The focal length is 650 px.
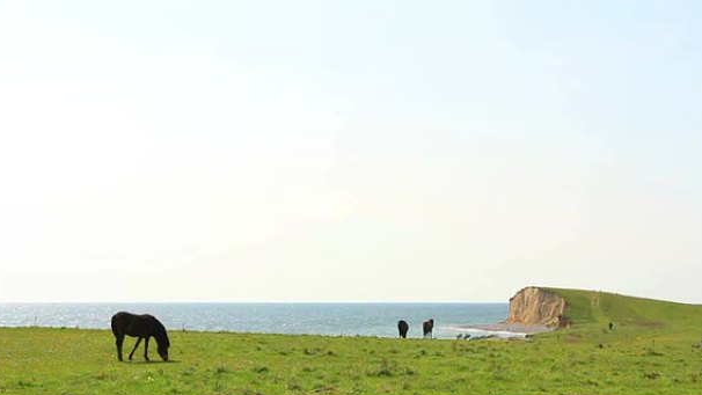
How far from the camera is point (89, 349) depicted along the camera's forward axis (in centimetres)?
3708

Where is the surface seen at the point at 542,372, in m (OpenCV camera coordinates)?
(9.80, 8.94, 32.92)

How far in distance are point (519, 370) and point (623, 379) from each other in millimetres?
5203

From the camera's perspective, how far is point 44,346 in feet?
124

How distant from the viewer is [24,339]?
41.2 metres

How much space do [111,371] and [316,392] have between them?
9.45 m

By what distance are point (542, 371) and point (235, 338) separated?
21.4m

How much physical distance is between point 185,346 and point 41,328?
17108mm

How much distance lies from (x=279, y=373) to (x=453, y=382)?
798 centimetres

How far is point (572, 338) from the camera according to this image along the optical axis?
62.5 metres

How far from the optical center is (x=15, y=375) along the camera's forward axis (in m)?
26.8

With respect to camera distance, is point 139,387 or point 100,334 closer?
point 139,387

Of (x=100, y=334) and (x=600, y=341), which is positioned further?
(x=600, y=341)

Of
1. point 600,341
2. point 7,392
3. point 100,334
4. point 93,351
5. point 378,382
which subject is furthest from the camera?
point 600,341

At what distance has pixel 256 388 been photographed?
26068mm

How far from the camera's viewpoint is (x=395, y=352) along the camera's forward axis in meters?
41.0

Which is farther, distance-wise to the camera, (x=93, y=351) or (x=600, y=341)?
(x=600, y=341)

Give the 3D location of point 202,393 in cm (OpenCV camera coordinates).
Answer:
(-561, 739, 2456)

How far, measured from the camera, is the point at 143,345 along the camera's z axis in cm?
4075

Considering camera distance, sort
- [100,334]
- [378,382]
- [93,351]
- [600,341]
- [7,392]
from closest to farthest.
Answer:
[7,392] < [378,382] < [93,351] < [100,334] < [600,341]

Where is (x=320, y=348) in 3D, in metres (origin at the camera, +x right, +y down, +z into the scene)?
(-1.98, 9.74, 41.98)

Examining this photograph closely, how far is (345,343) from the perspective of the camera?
1817 inches

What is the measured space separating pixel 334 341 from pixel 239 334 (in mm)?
7511
